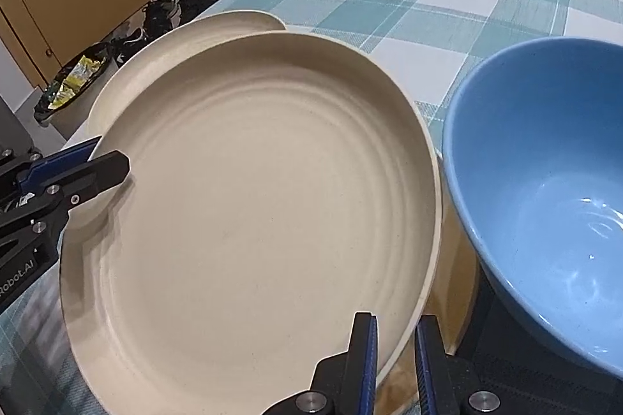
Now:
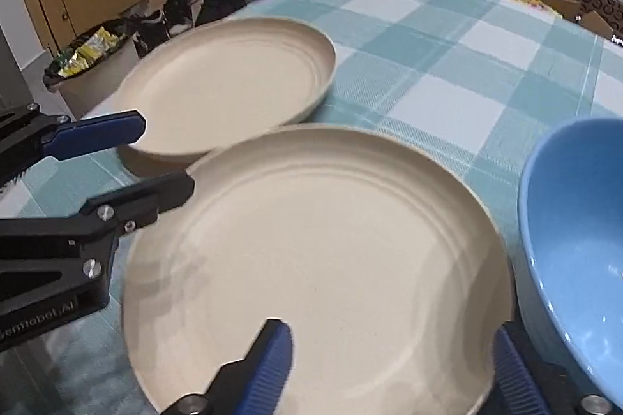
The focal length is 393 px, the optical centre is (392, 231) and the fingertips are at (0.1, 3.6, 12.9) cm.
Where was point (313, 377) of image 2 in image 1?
[274, 346]
